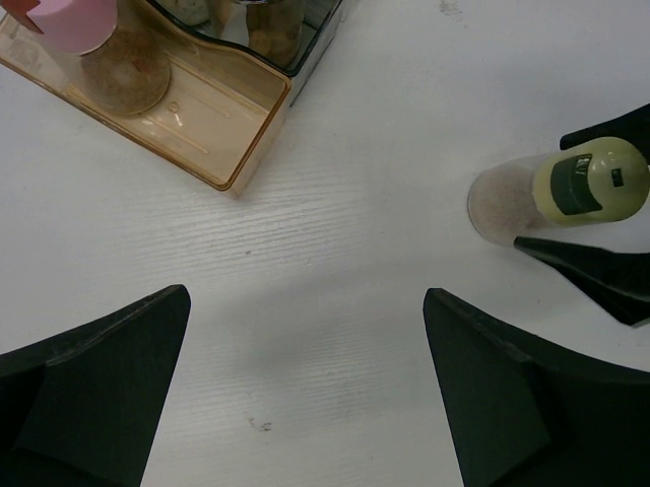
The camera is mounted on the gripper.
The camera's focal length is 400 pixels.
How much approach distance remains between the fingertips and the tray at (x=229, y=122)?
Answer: 17.9 cm
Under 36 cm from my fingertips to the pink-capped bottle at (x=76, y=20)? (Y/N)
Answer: Y
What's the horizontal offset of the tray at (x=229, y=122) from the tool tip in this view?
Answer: Left 6.4 cm
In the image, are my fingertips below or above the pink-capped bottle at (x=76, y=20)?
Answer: Below
